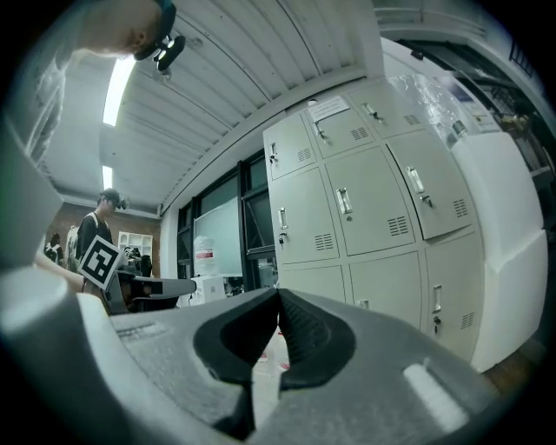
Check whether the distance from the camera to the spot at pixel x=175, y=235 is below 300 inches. yes
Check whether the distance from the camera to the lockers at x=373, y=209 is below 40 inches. yes
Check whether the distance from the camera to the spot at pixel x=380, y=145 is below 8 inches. no
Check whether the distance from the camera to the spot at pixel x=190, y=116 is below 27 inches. no
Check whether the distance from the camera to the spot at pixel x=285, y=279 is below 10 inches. no
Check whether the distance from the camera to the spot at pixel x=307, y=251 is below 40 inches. yes
